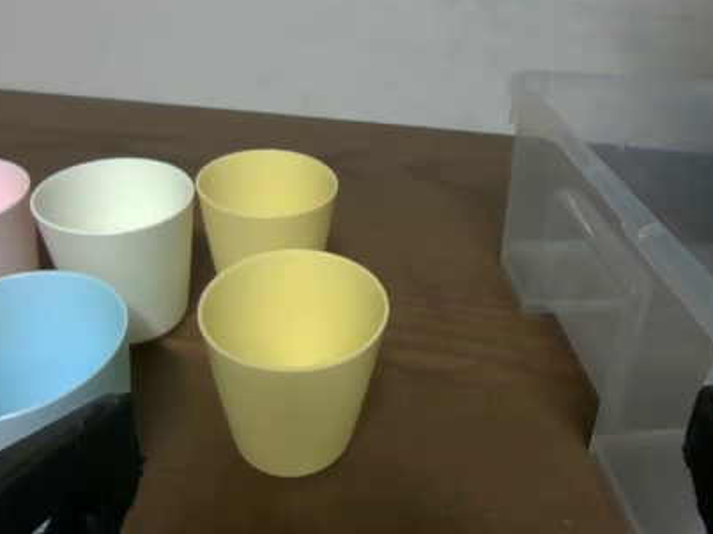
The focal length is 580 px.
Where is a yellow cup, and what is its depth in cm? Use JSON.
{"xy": [294, 306], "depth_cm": 27.3}
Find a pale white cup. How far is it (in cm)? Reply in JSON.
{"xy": [112, 205], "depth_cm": 32.5}
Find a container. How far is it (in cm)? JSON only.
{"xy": [651, 161], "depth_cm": 40.8}
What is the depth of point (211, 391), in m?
0.30
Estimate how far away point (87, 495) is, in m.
0.08
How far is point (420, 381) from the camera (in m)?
0.32
